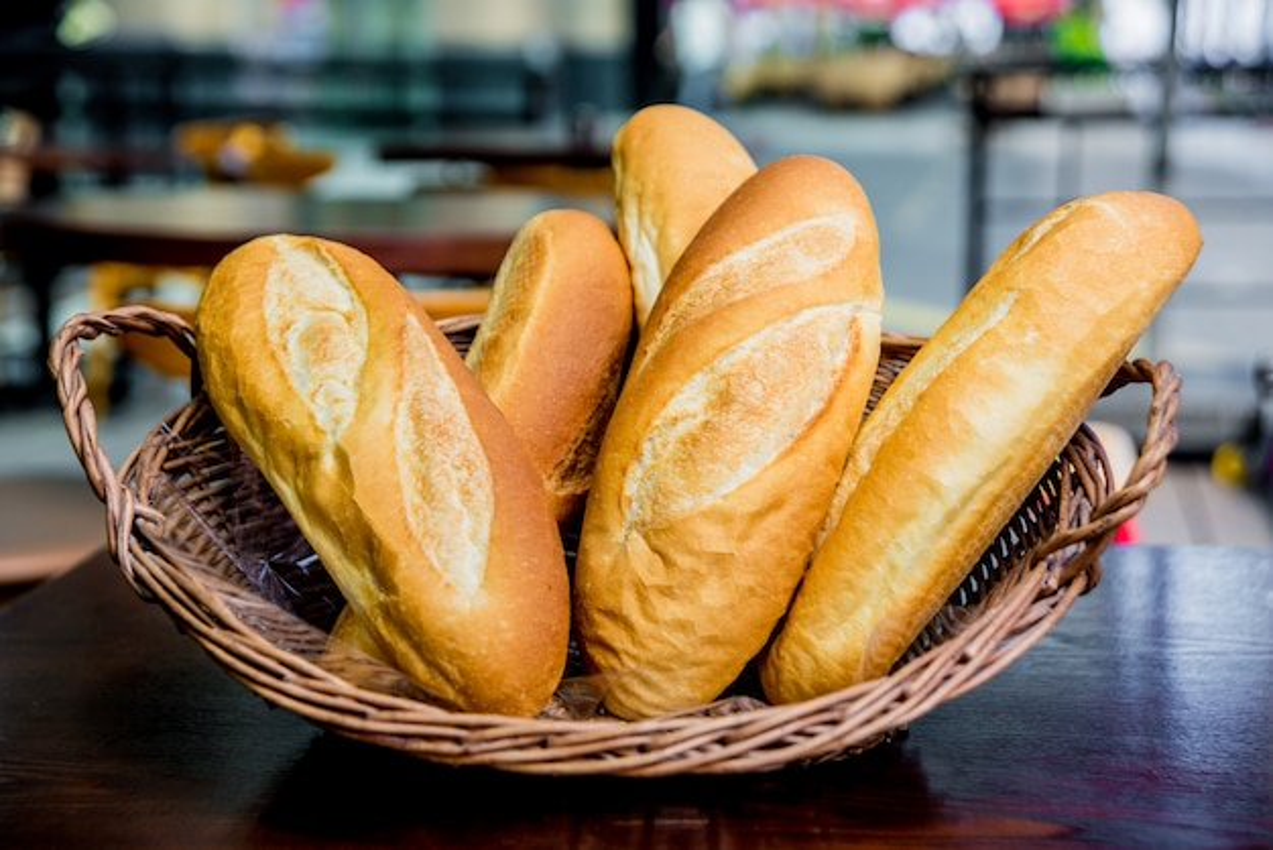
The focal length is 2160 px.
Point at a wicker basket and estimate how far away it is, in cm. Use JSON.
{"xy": [360, 698], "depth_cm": 75.5}
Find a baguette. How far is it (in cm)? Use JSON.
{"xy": [731, 438], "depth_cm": 85.5}
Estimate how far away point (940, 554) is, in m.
0.811
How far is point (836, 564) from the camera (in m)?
0.821
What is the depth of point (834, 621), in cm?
81.1
